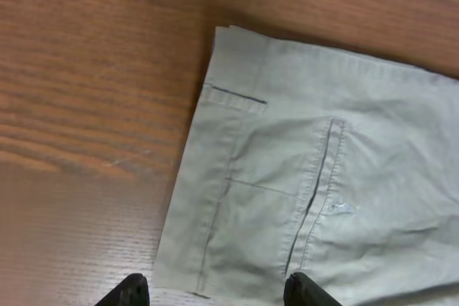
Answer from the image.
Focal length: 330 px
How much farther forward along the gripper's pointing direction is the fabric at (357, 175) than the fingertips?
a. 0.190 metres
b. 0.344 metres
a. 0.190 metres
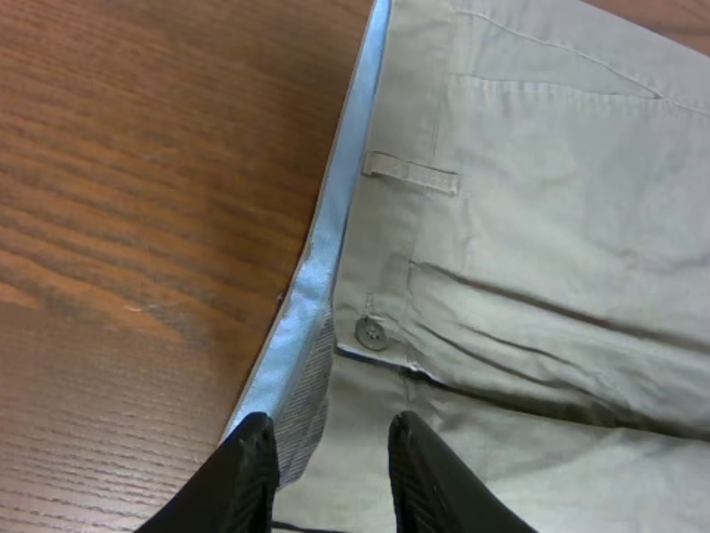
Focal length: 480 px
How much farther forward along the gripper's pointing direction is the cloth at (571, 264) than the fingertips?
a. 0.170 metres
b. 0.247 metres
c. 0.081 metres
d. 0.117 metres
a. 0.170 metres
